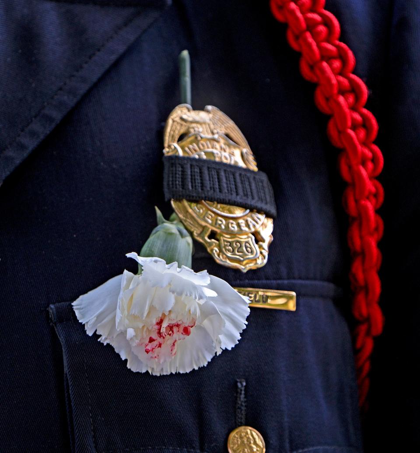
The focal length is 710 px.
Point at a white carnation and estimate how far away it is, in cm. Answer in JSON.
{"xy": [163, 316], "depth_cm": 24.7}
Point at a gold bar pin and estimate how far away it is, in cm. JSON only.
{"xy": [270, 298], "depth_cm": 29.4}
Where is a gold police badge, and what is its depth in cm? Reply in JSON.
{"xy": [213, 216], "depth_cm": 29.1}
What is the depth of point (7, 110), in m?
0.283
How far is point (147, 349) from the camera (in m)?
0.252
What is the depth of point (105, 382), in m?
0.274
